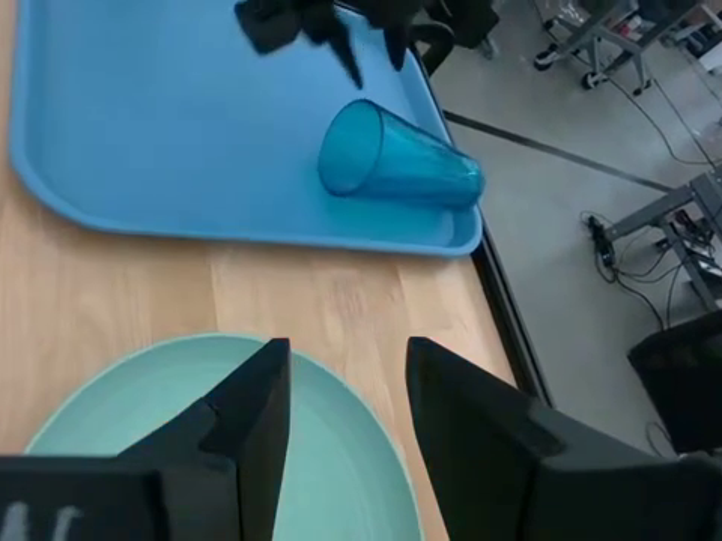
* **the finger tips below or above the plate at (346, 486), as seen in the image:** above
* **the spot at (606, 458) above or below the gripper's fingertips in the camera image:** below
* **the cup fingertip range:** 0.35m
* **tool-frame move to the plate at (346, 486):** 0.02m to the right, then 0.19m down, then 0.15m forward
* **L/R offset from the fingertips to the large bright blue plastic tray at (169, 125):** 0.12m to the left
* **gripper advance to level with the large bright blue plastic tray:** 0.32m
